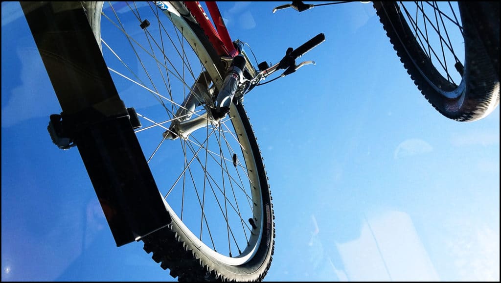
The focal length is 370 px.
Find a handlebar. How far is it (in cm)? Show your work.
Position in the image: (292, 58)
Endpoints: (256, 82), (325, 36)
Span in the image = √((325 − 256)² + (82 − 36)²) = 83 px
Physical span ≈ 27.7 cm
Depth = focal length × physical span / span in the image = 370 × 27.7 / 83 = 123.5 cm
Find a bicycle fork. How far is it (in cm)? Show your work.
Position in the image: (205, 98)
Endpoints: (169, 139), (244, 58)
Span in the image = √((244 − 169)² + (139 − 58)²) = 110 px
Physical span ≈ 34.3 cm
Depth = focal length × physical span / span in the image = 370 × 34.3 / 110 = 115.4 cm
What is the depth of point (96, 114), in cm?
71.5
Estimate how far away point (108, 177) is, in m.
0.70
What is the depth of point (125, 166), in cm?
70.3
